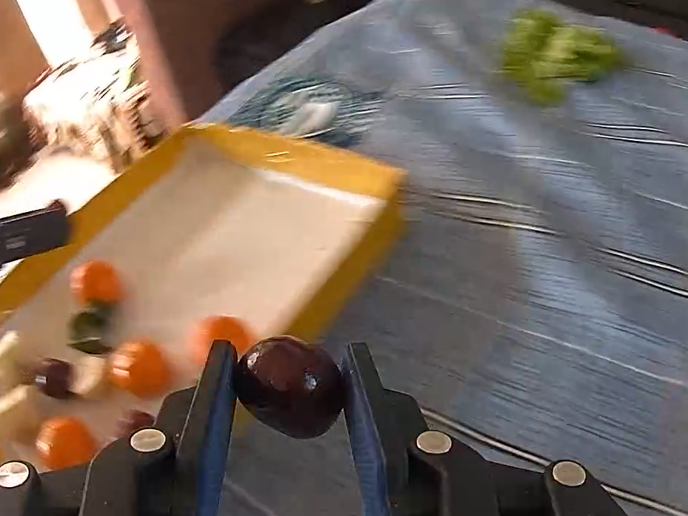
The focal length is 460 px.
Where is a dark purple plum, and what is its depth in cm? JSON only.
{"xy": [289, 385], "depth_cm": 10.6}
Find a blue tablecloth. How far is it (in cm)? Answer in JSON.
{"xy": [624, 280], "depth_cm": 22.4}
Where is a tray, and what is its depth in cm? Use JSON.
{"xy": [365, 176], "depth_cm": 31.4}
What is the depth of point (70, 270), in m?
0.358
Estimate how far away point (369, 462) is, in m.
0.079
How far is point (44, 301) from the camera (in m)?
0.339
